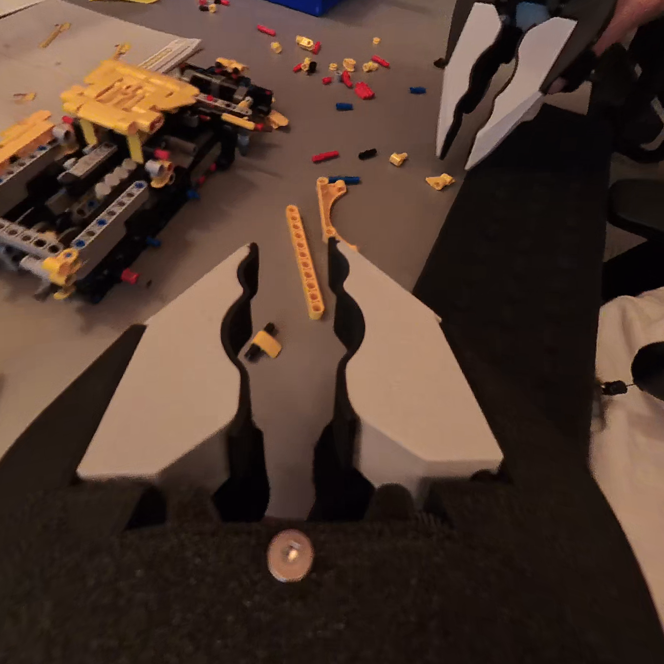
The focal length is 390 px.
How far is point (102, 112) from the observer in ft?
0.62

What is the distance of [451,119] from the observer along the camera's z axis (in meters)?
0.28

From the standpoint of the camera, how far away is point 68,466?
0.06 m

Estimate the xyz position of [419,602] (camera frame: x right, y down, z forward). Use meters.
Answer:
(0.010, 0.030, 0.052)

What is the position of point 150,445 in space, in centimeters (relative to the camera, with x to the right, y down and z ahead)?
(-3.1, 1.8, 6.7)

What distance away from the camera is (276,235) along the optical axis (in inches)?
10.00

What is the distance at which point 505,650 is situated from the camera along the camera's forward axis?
0.05 metres

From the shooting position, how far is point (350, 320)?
0.11 meters

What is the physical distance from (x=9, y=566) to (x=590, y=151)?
416mm

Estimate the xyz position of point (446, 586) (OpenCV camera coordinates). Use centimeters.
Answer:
(1.3, 2.9, 5.3)

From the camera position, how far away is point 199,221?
0.816ft

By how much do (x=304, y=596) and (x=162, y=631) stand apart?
1.6cm

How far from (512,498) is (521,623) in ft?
0.06

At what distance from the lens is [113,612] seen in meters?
0.05

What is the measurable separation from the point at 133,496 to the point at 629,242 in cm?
71.6

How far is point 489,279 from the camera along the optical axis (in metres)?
0.24
